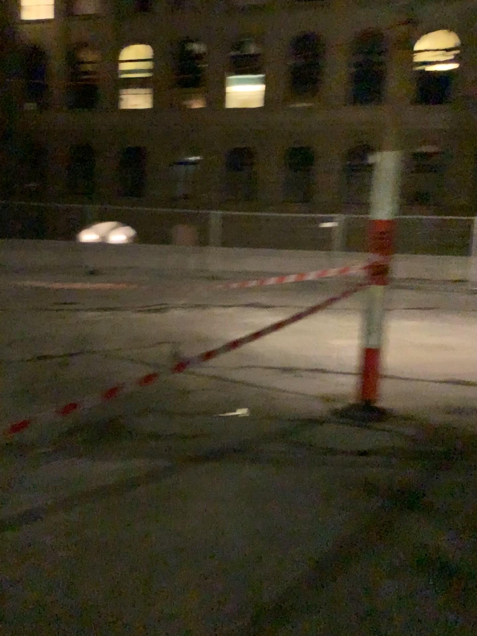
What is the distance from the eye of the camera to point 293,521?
2525 millimetres

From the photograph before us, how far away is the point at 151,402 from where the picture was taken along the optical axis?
4211mm

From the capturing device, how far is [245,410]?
408 centimetres

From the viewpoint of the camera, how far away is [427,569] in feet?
7.19

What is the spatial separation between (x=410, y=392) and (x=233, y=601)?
3063 millimetres

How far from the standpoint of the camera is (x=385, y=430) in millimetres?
3744

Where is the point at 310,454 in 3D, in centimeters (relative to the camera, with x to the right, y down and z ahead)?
(46, 90, 330)

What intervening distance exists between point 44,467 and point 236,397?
1706 mm

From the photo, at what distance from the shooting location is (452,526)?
2502mm

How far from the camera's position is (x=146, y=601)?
1982 mm

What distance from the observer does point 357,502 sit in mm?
2725

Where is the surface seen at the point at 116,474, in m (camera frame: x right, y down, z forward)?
(-0.68, 0.93, 3.00)

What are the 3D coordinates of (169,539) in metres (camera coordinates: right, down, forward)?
(-0.31, 1.02, 2.38)

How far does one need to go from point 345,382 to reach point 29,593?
3.34 meters

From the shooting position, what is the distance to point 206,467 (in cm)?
311

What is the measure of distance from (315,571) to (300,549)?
0.16 meters

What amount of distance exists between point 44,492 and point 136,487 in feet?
1.57
